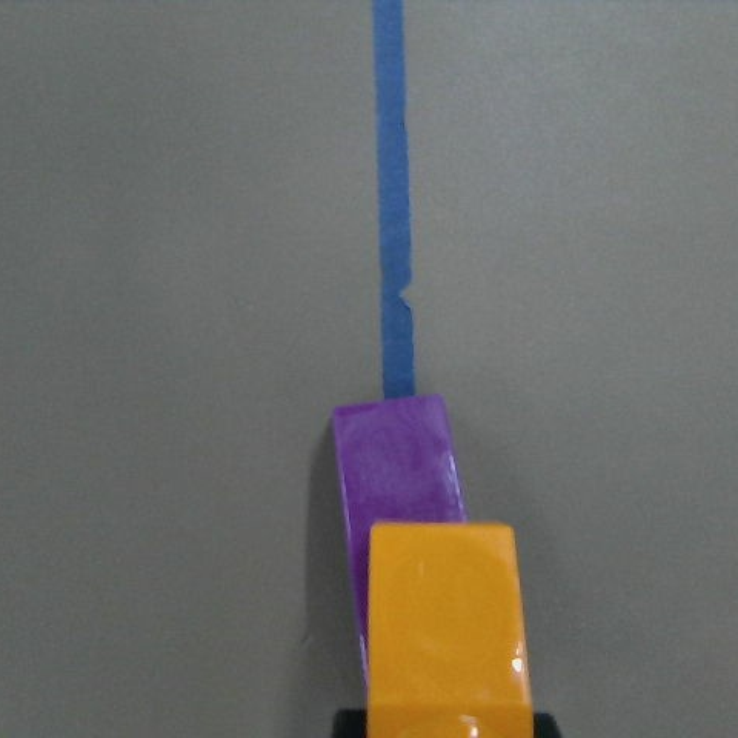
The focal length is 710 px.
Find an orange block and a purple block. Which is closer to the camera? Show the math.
Orange block: pixel (448, 675), depth ≈ 14.2 cm
Purple block: pixel (395, 462), depth ≈ 19.2 cm
Depths: 14.2 < 19.2
Closer: orange block
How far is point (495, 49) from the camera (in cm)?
23.2
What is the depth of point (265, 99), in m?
0.226
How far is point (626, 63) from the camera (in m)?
0.233
